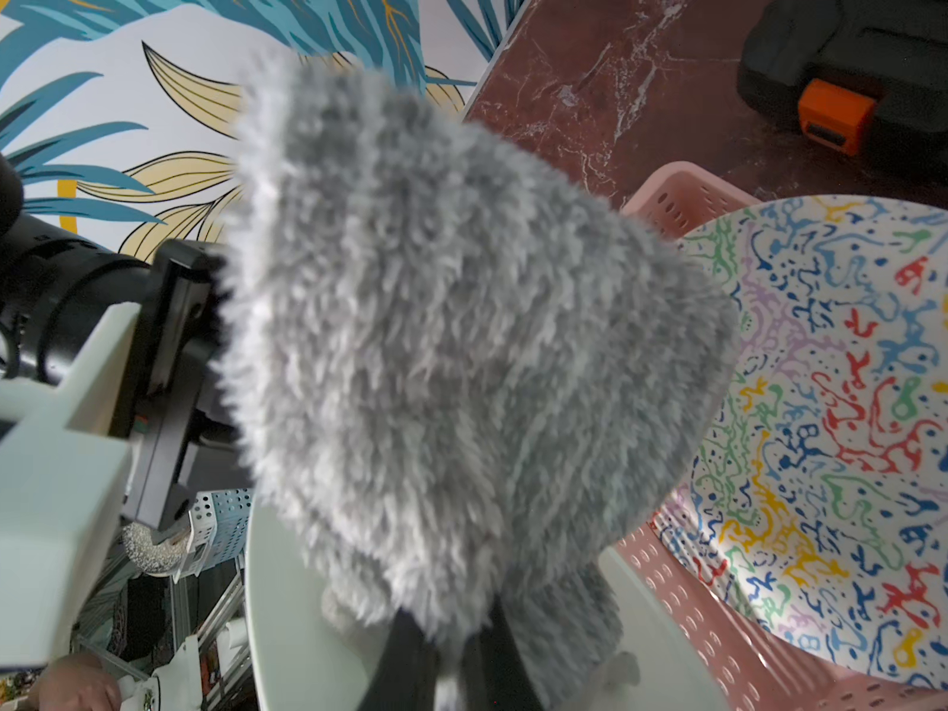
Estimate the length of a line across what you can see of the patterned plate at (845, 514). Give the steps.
Actual span ≈ 24.6 cm
Edge pixels: (838, 196), (838, 663)
Span in pixels = 663 - 196 = 467 px
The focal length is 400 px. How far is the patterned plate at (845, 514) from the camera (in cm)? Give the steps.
Distance from the camera = focal length × actual span / span in pixels = 400 × 24.6 / 467 = 21.1 cm
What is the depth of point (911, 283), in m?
0.19
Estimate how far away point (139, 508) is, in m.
0.14
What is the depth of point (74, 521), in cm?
7.0
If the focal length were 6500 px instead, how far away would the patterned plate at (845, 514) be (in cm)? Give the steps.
Distance from the camera = focal length × actual span / span in pixels = 6500 × 24.6 / 467 = 342.4 cm
